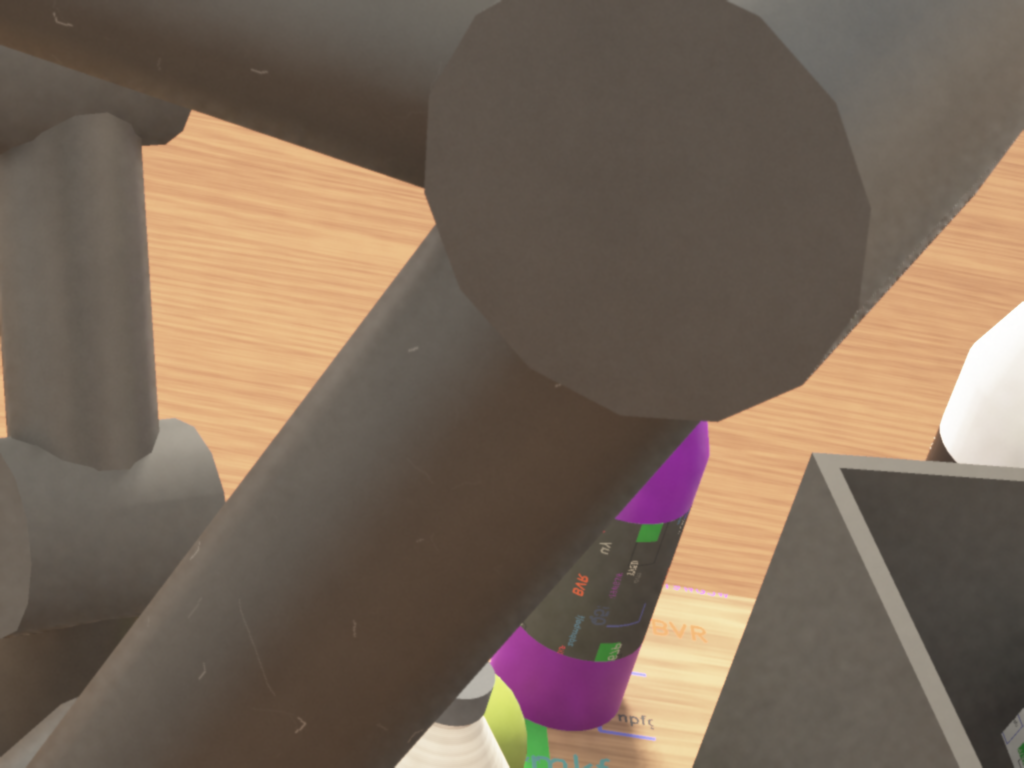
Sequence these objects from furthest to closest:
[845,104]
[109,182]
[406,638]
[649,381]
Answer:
[109,182], [406,638], [649,381], [845,104]

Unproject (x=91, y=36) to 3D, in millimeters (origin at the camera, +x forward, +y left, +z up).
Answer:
(731, 99, 82)

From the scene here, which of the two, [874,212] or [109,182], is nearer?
[874,212]

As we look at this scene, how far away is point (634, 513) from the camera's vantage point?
127.1 cm

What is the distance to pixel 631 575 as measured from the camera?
129.1 cm

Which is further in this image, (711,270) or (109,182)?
(109,182)

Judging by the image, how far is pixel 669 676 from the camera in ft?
4.547

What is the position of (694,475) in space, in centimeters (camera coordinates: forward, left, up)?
(127.3, -7.5, -3.7)

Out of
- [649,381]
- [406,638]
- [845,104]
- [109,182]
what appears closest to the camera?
[845,104]

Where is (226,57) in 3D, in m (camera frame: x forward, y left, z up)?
(0.712, 0.065, 0.075)

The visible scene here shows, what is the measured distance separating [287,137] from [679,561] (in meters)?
1.984

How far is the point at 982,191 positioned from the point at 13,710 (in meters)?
2.363

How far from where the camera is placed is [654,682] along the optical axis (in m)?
1.380

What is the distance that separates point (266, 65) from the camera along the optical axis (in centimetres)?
70.7

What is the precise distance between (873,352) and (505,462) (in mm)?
2362

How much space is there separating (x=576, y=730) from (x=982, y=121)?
68.5 centimetres

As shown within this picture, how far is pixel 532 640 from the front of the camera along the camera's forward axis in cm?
131.9

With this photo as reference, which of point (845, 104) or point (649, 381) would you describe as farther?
point (649, 381)

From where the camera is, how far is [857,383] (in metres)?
3.001

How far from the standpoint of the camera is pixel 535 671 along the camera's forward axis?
1.324 meters

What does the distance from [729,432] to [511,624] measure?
6.923 feet

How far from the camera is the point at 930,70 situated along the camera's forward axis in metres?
0.663

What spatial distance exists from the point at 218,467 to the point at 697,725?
131.5cm
